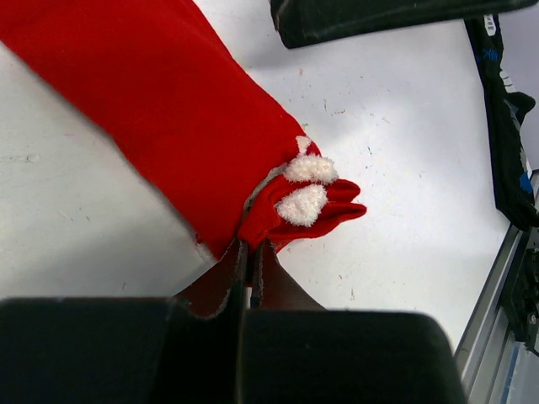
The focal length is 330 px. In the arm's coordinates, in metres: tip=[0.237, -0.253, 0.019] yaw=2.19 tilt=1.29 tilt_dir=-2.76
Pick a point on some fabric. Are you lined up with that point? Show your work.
Fabric: pixel (143, 66)
Where the gripper would land if lowered straight down: (238, 247)
Gap right in the picture: about -0.060 m
Gap up in the picture: about 0.064 m
Picture right, in the arm's axes = (cos(yaw), sin(yaw)) = (cos(2.19), sin(2.19)) = (-0.580, 0.814)
Picture up, in the arm's axes = (-sin(yaw), cos(yaw)) = (-0.814, -0.580)
Move = gap right * picture right + gap up * picture up = -0.060 * (-0.580, 0.814) + 0.064 * (-0.814, -0.580) = (-0.017, -0.086) m
Target = tip + move = (0.237, -0.253) + (-0.017, -0.086) = (0.220, -0.339) m
Distance to move = sqrt((-0.017)^2 + (-0.086)^2) = 0.088 m
Lined up (within 0.02 m)? 0.088 >= 0.02, so no
